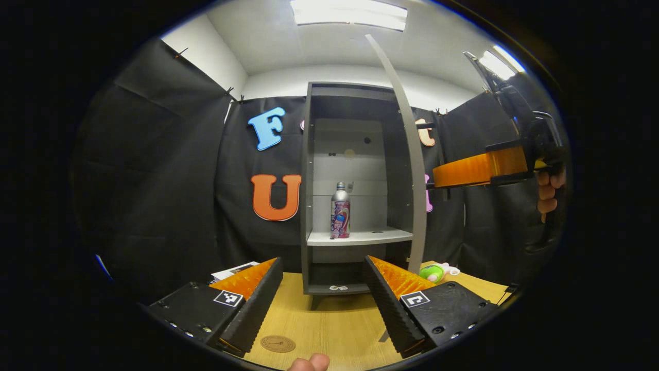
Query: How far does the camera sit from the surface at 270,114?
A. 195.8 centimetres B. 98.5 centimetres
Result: B
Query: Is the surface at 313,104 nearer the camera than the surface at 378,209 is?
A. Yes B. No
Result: A
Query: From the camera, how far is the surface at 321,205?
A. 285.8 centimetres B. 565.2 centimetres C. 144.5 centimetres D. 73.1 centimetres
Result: D
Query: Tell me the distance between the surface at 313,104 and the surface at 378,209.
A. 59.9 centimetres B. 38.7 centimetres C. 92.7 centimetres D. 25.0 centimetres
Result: A
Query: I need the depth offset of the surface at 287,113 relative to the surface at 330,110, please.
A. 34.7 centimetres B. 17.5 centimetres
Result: A
